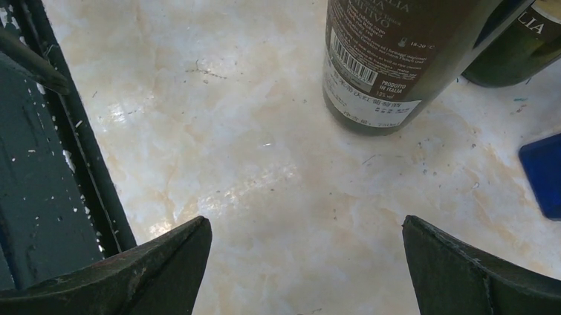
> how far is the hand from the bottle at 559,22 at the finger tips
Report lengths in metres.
About 0.164 metres.
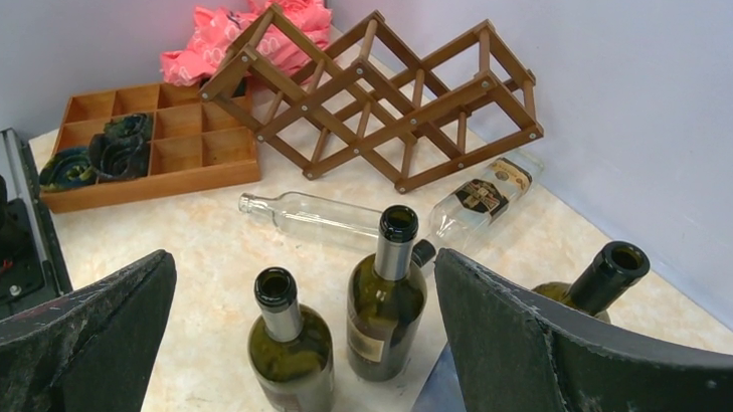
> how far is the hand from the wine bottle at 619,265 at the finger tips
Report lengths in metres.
About 0.265 metres.
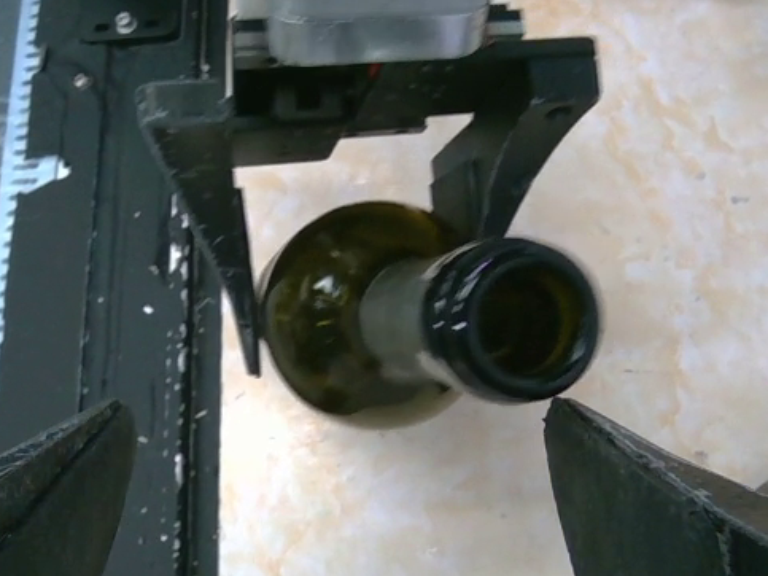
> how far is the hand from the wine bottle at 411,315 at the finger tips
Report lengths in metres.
About 0.032 metres.
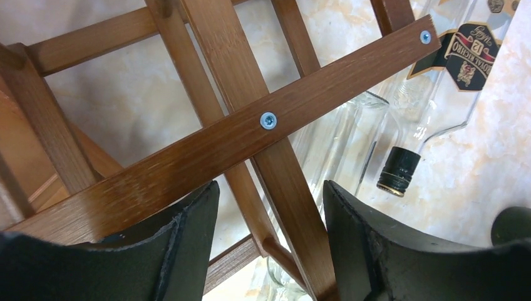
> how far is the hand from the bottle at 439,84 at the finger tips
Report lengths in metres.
About 0.206 metres.
